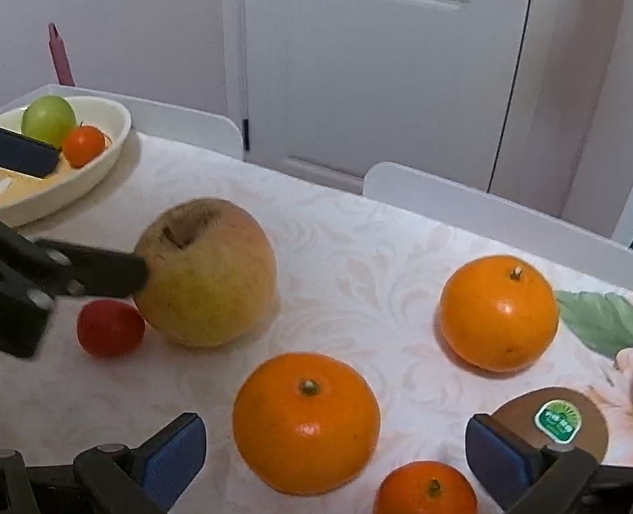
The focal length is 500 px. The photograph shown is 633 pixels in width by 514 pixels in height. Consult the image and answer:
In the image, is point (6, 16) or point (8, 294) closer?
point (8, 294)

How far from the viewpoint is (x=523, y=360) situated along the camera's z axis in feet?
0.707

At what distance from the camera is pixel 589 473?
2.98 inches

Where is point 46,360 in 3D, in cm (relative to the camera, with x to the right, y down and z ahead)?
(-14.5, 5.2, 23.3)

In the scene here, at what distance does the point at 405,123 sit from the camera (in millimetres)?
1236

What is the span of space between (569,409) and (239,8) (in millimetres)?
1372

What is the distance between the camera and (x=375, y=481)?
0.622ft

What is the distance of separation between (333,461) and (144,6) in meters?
1.200

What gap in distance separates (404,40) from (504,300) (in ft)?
3.451

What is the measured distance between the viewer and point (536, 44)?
37.17 inches

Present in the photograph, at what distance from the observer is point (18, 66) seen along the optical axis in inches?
32.49

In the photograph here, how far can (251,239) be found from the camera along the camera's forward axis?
0.732 feet

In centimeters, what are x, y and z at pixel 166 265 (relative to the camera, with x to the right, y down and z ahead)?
(-6.5, 0.3, 21.0)

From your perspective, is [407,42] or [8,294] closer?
[8,294]

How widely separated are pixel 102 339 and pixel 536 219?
25.4 centimetres

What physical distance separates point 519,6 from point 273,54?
678 millimetres

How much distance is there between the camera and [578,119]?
984 millimetres

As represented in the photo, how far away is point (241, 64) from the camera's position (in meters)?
1.381

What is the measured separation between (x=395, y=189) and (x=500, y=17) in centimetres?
87.1

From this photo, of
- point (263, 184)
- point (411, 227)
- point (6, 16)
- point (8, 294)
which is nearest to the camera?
point (8, 294)

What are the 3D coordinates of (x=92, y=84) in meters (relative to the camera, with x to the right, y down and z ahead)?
(-0.515, -0.410, 1.019)

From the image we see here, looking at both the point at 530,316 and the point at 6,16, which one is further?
the point at 6,16

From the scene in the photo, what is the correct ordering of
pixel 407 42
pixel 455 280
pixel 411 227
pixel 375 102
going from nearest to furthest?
pixel 455 280, pixel 411 227, pixel 407 42, pixel 375 102
